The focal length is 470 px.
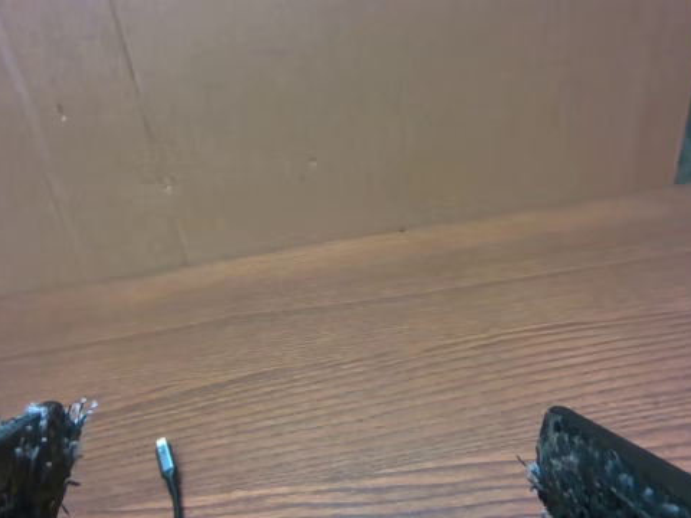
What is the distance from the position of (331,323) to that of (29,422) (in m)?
0.391

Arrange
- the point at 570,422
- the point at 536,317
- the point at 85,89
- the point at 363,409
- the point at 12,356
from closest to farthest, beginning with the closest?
the point at 570,422
the point at 363,409
the point at 536,317
the point at 12,356
the point at 85,89

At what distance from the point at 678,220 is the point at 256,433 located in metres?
0.525

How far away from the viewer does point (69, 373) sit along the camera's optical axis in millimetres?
441

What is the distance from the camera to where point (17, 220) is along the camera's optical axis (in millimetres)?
590

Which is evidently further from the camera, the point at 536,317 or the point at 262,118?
the point at 262,118

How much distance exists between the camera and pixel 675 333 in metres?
0.386

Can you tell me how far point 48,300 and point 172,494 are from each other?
0.425 m

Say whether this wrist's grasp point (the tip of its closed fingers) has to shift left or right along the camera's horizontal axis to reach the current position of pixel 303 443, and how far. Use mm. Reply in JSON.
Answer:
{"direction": "left", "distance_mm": 24}

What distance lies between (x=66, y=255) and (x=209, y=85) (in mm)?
308

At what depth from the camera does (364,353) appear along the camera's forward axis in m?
0.414

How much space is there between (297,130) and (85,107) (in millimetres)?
259

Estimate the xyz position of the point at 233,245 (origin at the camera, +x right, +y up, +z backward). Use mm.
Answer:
(-154, 19, -634)

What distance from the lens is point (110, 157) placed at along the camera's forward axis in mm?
570

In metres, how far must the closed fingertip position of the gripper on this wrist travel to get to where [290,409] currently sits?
0.282

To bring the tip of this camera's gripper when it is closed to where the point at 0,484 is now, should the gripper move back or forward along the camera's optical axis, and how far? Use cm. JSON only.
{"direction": "back", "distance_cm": 2.7}

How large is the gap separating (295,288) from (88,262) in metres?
0.314

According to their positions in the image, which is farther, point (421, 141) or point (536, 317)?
point (421, 141)

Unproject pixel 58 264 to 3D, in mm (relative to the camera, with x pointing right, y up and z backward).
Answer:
(-400, -7, -620)

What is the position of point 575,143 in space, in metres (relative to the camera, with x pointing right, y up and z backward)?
(0.294, 0.149, -0.619)

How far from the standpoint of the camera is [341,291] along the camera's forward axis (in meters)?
0.517

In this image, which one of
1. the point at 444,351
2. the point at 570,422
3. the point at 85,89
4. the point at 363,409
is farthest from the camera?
the point at 85,89

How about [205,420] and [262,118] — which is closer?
[205,420]

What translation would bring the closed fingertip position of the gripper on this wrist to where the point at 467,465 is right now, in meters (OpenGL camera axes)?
(0.083, -0.096, -0.205)

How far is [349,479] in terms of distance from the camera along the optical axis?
29.9cm

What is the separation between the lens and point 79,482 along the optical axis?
0.320 metres

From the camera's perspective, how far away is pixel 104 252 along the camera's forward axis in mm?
620
